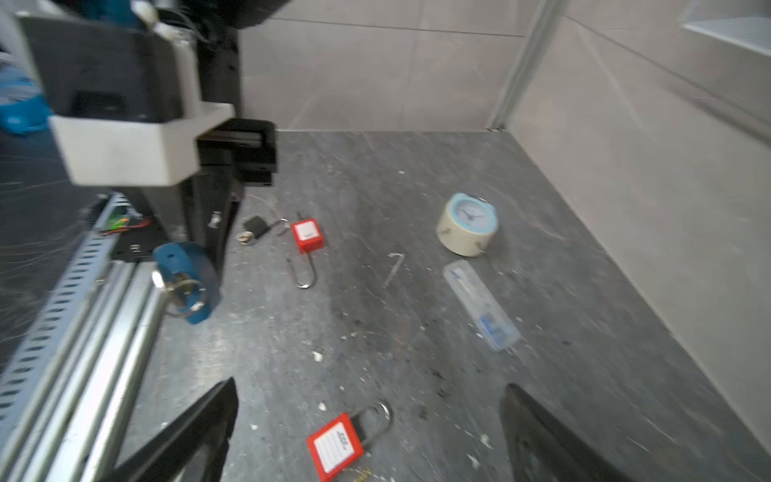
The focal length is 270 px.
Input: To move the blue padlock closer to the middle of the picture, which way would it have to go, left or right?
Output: right
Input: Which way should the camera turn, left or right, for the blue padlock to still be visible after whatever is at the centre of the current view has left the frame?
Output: left
